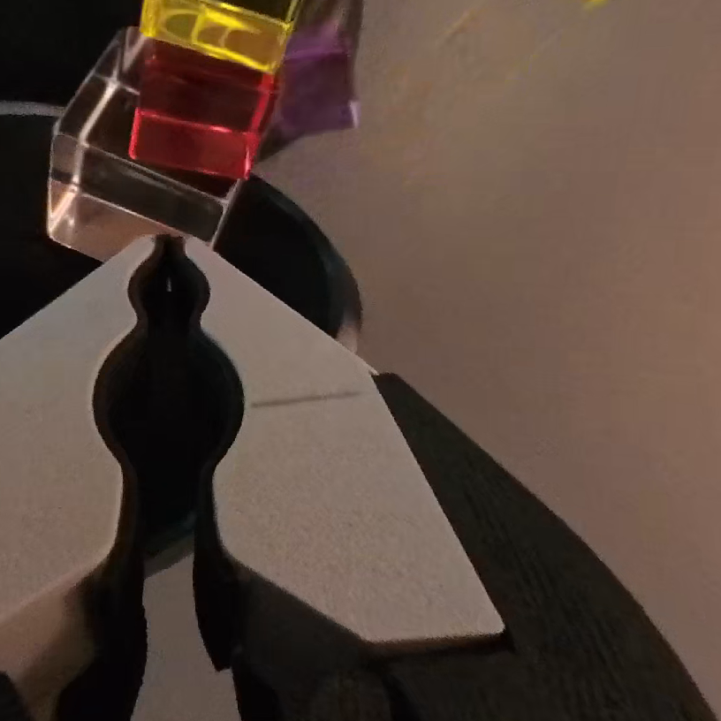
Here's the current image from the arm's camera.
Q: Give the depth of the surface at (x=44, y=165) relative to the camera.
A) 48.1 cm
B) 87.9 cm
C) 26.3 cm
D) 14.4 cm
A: D
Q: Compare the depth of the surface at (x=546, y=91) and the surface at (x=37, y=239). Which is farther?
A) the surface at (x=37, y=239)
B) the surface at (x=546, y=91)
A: B
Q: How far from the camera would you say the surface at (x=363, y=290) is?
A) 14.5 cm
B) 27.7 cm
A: B
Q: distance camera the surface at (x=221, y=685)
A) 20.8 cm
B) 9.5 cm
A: A
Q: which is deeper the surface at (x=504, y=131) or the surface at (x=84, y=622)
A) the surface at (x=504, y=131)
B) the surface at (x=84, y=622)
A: A
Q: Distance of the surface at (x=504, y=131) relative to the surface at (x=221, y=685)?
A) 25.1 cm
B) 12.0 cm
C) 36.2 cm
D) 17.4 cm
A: A
